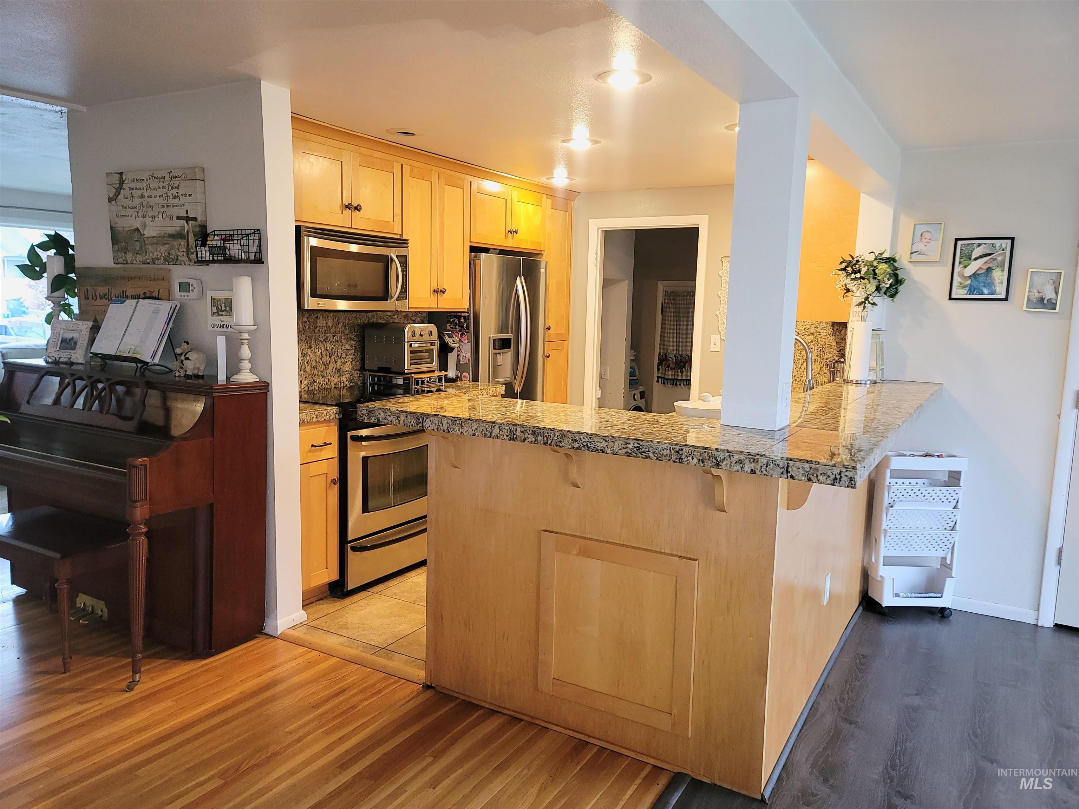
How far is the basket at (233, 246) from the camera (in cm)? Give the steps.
Edges: (195, 246), (261, 246)
Physical size ~ 27.0 cm
Apparent size = 261 - 195 = 66 px
Focal length ~ 780 px
Depth = focal length * physical size / apparent size = 780 * 27.0 / 66 = 319.1 cm
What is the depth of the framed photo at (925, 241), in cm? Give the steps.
Edges: (925, 222), (925, 261)
Physical size ~ 18.6 cm
Apparent size = 261 - 222 = 39 px
Depth = focal length * physical size / apparent size = 780 * 18.6 / 39 = 372.0 cm
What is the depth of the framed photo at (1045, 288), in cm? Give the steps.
Edges: (1042, 269), (1042, 311)
Physical size ~ 19.3 cm
Apparent size = 311 - 269 = 42 px
Depth = focal length * physical size / apparent size = 780 * 19.3 / 42 = 358.4 cm
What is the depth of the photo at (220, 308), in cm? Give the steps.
Edges: (220, 290), (220, 331)
Physical size ~ 16.9 cm
Apparent size = 331 - 290 = 41 px
Depth = focal length * physical size / apparent size = 780 * 16.9 / 41 = 321.5 cm
